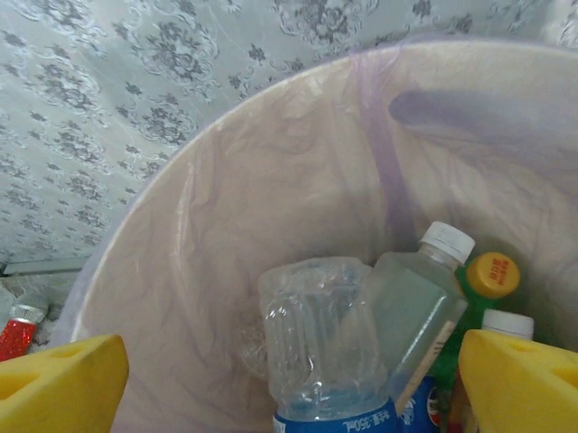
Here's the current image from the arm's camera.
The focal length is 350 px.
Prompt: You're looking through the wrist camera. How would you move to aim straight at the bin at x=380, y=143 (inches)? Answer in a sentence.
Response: You point straight at the bin at x=380, y=143 after moving 2in to the right and 1in up.

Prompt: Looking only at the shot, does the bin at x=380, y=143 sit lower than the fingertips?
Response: No.

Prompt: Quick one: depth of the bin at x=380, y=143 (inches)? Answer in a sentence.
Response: Looking through the camera, the bin at x=380, y=143 is about 9in away.

